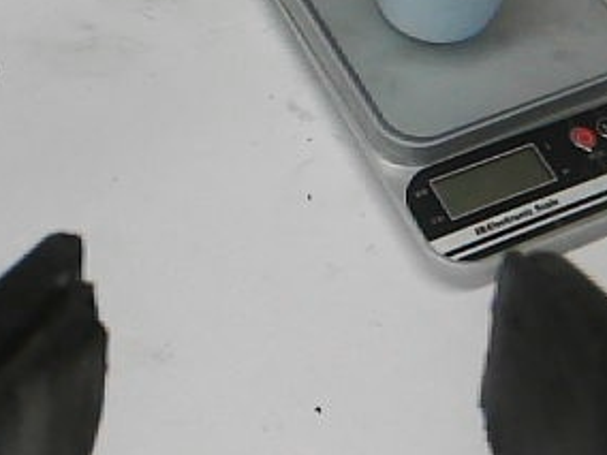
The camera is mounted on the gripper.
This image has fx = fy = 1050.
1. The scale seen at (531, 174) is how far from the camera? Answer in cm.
45.9 centimetres.
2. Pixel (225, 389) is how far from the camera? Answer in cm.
42.5 centimetres.
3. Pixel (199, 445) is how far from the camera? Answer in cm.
41.3 centimetres.
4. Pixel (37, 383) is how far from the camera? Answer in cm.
9.9 centimetres.
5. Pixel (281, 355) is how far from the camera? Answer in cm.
43.3 centimetres.
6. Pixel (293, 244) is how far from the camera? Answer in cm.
45.9 centimetres.
